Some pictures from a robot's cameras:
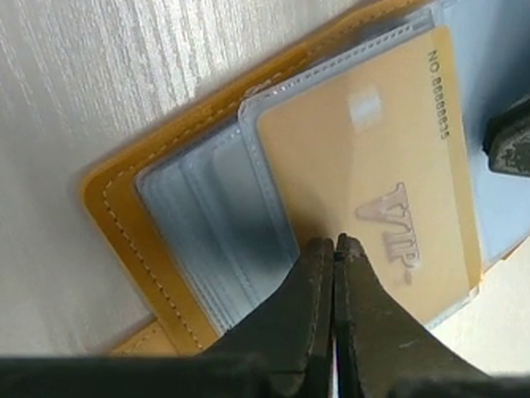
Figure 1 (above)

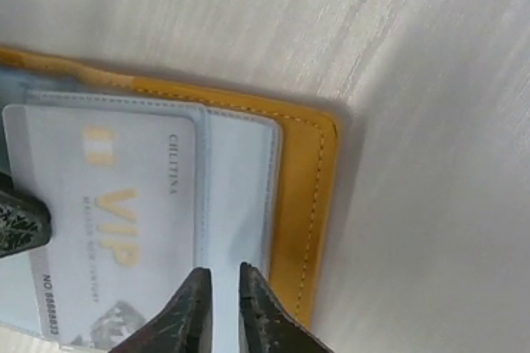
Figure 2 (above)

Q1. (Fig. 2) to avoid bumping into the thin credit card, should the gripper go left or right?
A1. right

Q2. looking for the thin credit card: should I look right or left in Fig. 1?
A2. right

